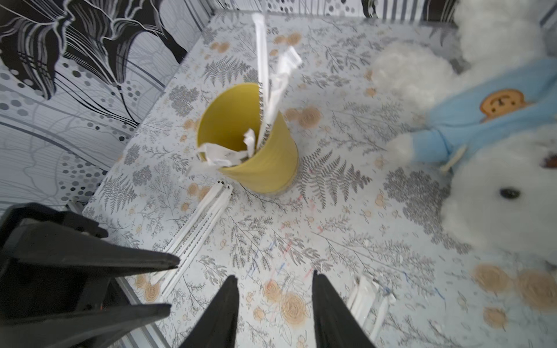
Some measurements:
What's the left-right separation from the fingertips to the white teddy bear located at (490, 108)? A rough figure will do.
Right: 23 cm.
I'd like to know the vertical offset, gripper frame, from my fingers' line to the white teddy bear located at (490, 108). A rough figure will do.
Up: 5 cm.
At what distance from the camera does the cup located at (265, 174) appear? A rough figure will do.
26 cm.
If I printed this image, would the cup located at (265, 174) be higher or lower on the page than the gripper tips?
Higher.
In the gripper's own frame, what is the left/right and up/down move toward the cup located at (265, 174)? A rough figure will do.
Left: 2 cm and down: 3 cm.
